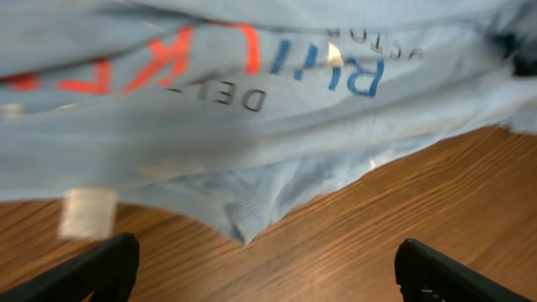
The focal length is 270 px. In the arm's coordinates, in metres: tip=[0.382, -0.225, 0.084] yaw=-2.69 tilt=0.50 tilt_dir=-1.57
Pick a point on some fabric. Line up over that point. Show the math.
Fabric: at (215, 106)
Spot straight below the gripper: (236, 198)
Gap right in the picture ~ -0.015 m
Gap up in the picture ~ 0.062 m
Picture right, in the arm's axes = (cos(yaw), sin(yaw)) = (cos(-2.69), sin(-2.69)) = (-0.900, -0.436)
Picture up, in the arm's axes = (-sin(yaw), cos(yaw)) = (0.436, -0.900)
Move = gap right * picture right + gap up * picture up = -0.015 * (-0.900, -0.436) + 0.062 * (0.436, -0.900) = (0.041, -0.049) m
Target = tip + move = (0.382, -0.225) + (0.041, -0.049) = (0.423, -0.274) m
Length of the move = sqrt(0.041**2 + (-0.049)**2) = 0.064 m
Lined up to begin with (within 0.02 m)? 0.064 >= 0.02, so no
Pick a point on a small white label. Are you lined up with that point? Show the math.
Small white label: at (90, 202)
Spot straight below the gripper: (236, 198)
Gap right in the picture ~ -0.091 m
Gap up in the picture ~ 0.000 m
Picture right, in the arm's axes = (cos(yaw), sin(yaw)) = (cos(-2.69), sin(-2.69)) = (-0.900, -0.436)
Picture up, in the arm's axes = (-sin(yaw), cos(yaw)) = (0.436, -0.900)
Move = gap right * picture right + gap up * picture up = -0.091 * (-0.900, -0.436) + 0.000 * (0.436, -0.900) = (0.082, 0.040) m
Target = tip + move = (0.382, -0.225) + (0.082, 0.040) = (0.464, -0.185) m
Length of the move = sqrt(0.082**2 + 0.040**2) = 0.091 m
Lined up (within 0.02 m)? 0.091 >= 0.02, so no
